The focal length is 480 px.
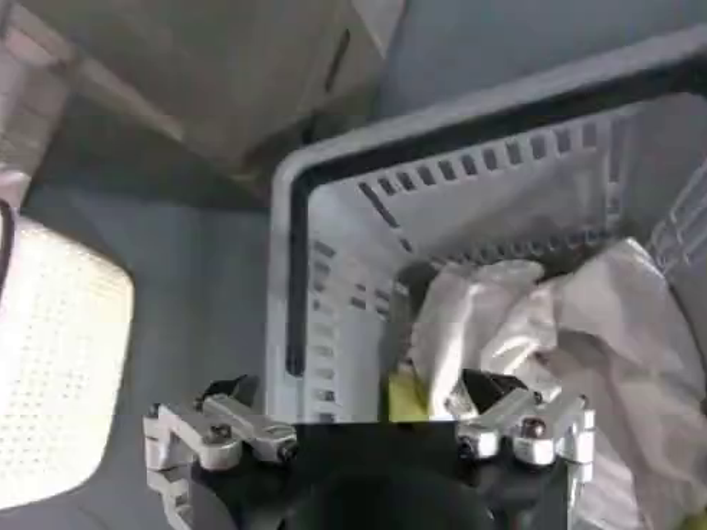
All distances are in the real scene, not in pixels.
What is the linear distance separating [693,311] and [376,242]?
0.18 metres

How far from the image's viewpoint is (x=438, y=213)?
29.4 cm

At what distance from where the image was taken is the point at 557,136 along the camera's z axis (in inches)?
9.04

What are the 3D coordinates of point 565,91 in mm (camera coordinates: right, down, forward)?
(93, -76, 211)

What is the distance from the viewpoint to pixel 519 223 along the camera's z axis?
303 mm

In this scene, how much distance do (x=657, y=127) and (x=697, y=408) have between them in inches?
6.28

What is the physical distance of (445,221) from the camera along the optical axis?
30.1 cm

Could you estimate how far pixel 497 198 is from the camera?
0.28 meters

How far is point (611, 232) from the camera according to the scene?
12.19 inches

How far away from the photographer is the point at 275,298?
246 mm

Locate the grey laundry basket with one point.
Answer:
(314, 288)

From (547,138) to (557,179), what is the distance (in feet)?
0.12

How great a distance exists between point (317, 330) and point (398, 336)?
101 mm

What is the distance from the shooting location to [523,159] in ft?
0.81

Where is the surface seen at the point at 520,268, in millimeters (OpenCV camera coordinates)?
(114, 3, 327)

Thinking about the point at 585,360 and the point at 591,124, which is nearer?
the point at 591,124
